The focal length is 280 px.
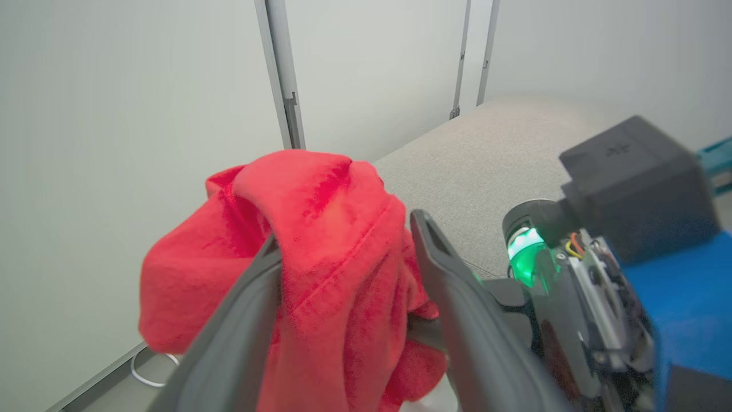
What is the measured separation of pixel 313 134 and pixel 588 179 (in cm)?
80.1

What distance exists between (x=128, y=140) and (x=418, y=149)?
0.613 m

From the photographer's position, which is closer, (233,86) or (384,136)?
(233,86)

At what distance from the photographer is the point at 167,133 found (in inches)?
20.93

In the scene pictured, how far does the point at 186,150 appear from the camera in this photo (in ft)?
1.868

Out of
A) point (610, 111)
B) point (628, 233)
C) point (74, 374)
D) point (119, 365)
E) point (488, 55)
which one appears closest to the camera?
point (628, 233)

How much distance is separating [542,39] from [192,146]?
1.344 meters

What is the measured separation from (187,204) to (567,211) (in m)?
0.688

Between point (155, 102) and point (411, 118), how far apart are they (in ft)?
3.143

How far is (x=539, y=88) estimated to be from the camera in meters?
1.212

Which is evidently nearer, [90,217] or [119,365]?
[90,217]

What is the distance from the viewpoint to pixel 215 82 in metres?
0.570

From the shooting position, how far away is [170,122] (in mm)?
531

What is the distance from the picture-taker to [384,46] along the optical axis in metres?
0.930

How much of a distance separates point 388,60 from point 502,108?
44.3 cm

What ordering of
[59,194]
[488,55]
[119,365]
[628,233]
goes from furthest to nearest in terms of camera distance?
1. [488,55]
2. [119,365]
3. [59,194]
4. [628,233]

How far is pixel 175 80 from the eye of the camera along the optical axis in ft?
1.687

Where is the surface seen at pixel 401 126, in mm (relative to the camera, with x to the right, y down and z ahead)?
(156, -304, 1190)

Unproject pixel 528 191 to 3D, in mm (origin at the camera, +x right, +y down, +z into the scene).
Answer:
(302, -10, 510)

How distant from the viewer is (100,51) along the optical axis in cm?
41.8

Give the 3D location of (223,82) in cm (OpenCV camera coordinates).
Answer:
(-30.0, -24.3, 58.3)

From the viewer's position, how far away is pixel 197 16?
507 millimetres

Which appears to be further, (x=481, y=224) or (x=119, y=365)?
(x=119, y=365)
